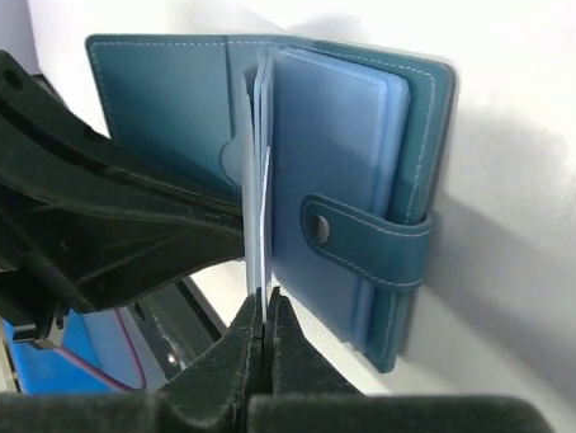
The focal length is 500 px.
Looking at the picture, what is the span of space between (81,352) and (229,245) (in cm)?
70.7

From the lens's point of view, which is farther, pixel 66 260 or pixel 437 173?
pixel 66 260

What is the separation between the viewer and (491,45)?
122mm

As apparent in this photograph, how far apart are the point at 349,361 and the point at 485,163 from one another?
10.7cm

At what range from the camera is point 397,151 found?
13.9cm

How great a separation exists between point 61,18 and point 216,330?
0.35 meters

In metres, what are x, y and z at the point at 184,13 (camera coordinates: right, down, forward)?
(-0.053, -0.103, 0.256)

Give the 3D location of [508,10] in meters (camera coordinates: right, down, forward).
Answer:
(0.051, -0.048, 0.117)

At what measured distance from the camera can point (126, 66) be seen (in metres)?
0.19

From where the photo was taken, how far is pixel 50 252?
7.35 inches

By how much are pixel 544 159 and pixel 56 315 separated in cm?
18.8

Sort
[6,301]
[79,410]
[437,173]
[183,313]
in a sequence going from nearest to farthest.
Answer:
[79,410] → [437,173] → [6,301] → [183,313]

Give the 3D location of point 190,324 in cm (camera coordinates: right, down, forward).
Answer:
(-7.3, 8.1, 37.0)

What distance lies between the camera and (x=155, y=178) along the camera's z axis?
197 mm

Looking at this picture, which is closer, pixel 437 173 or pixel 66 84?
pixel 437 173

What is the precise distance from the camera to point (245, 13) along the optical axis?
0.687 feet

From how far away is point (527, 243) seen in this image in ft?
0.41

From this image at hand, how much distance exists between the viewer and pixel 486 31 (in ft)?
0.40

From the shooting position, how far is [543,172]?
0.386 ft

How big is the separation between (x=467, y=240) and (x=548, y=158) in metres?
0.03

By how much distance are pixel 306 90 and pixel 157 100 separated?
2.65 inches

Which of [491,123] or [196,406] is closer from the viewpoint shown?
[196,406]

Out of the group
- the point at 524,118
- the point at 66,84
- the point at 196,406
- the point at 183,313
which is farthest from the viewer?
the point at 66,84
